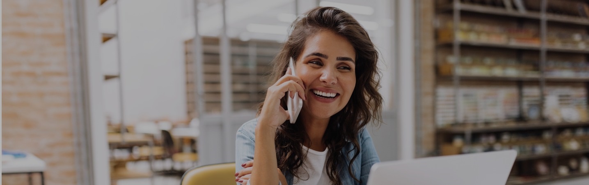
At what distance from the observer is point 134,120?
792 cm

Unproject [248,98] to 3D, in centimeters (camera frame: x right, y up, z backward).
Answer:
(-70, -9, -590)

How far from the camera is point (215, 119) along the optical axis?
11.6ft

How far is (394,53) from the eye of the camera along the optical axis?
4598mm

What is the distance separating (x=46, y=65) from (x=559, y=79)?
5.94 meters

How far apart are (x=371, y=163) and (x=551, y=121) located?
4.68 m

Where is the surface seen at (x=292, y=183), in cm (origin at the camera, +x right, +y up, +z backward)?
(-1, -28, -119)

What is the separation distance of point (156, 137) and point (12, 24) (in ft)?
13.1

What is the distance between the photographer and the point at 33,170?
2.29 m

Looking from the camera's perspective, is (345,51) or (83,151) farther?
(83,151)

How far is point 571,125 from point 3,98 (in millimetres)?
6540

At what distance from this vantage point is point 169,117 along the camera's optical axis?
855cm

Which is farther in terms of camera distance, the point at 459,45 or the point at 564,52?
the point at 564,52

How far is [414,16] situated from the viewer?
4453 mm

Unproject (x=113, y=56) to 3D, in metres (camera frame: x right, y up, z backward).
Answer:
(-3.98, 0.79, -8.38)

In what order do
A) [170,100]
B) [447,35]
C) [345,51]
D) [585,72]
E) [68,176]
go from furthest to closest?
[170,100] > [585,72] > [447,35] > [68,176] > [345,51]

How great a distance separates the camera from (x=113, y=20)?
6512 millimetres

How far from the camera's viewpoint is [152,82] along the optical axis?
9.29 m

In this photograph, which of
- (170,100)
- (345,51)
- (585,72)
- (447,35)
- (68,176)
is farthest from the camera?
(170,100)

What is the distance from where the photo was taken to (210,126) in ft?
11.5

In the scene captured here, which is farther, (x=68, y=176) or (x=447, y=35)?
(x=447, y=35)

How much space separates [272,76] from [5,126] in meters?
2.44

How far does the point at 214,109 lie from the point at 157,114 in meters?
5.98
